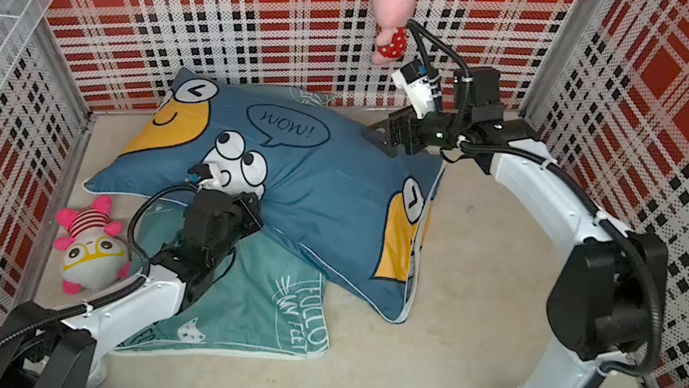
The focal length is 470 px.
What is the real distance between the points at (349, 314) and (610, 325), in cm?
48.3
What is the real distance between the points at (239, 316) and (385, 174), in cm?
39.5
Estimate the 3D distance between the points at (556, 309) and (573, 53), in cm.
78.3
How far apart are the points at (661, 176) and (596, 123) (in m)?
0.21
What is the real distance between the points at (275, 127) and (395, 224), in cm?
29.1
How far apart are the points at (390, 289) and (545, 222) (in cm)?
36.2
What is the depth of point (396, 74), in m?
0.78
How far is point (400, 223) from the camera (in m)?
0.89
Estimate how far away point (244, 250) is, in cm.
90.1
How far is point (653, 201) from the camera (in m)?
0.86
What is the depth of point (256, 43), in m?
1.13
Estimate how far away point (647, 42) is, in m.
0.87
